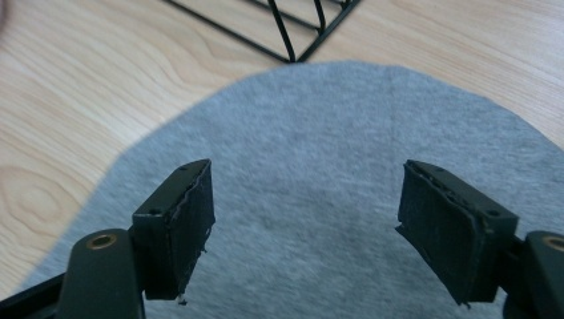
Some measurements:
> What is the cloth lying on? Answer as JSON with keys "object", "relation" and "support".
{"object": "cloth", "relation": "on", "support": "wooden surface"}
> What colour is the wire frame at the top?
The wire frame is black.
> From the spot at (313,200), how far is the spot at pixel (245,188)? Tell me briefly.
Around 3.2 cm.
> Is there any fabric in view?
Yes, a piece of fabric is lying on the table.
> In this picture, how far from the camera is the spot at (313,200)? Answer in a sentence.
Its depth is about 13.2 cm.
